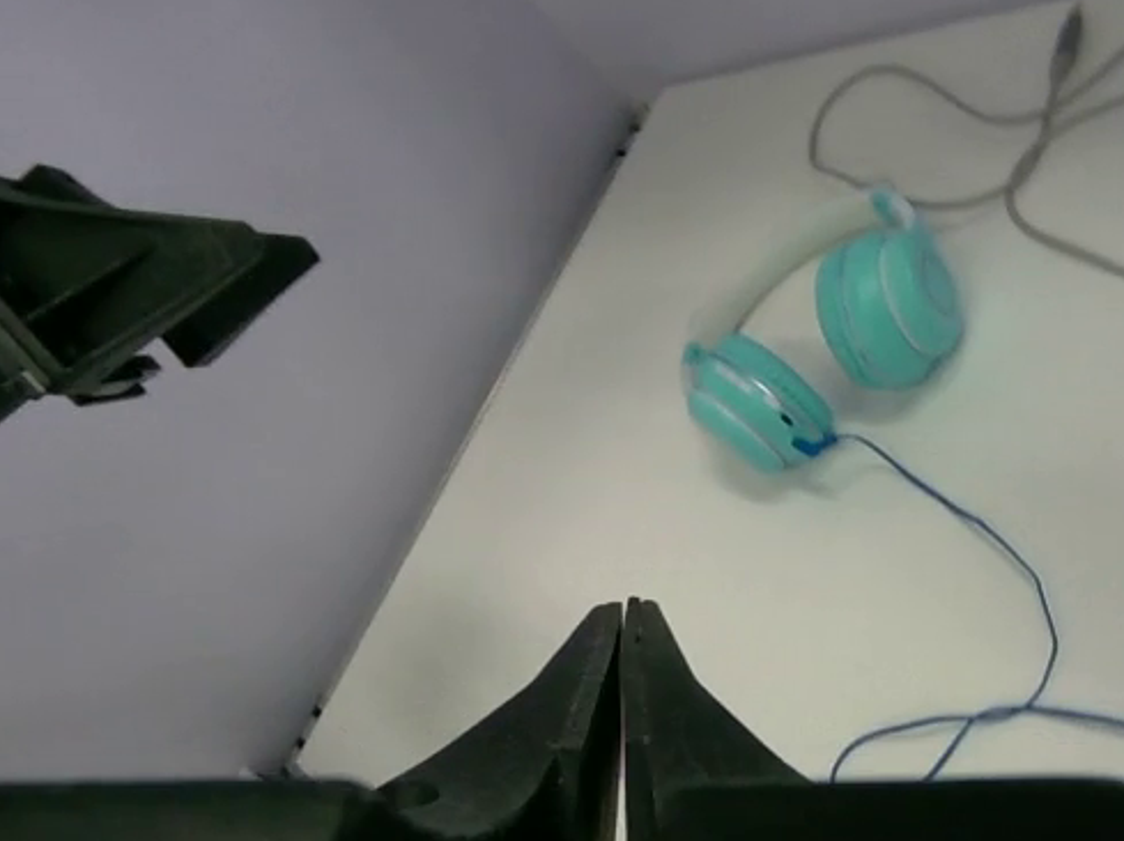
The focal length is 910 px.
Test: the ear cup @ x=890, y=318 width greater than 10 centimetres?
no
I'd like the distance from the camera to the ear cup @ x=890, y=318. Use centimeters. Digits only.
45.8
